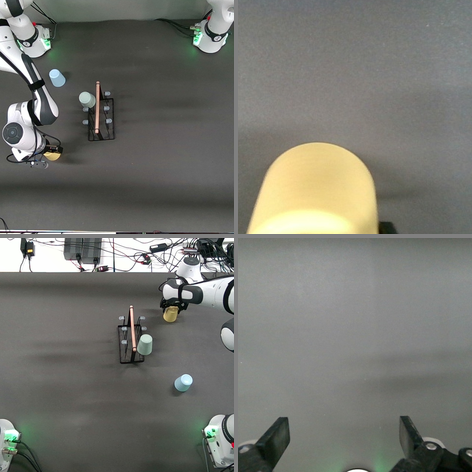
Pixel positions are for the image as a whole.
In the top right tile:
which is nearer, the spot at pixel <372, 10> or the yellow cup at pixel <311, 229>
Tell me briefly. It's the yellow cup at pixel <311, 229>.
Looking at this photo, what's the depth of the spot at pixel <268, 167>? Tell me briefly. It's roughly 17.9 cm from the lens.
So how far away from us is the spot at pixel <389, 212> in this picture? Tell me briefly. It's about 19.3 cm away.
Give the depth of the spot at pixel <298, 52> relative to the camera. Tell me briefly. The spot at pixel <298, 52> sits about 17.3 cm away.
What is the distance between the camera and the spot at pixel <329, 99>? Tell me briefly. 17.8 cm from the camera.
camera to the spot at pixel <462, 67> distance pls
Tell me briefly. Looks like 18.6 cm.
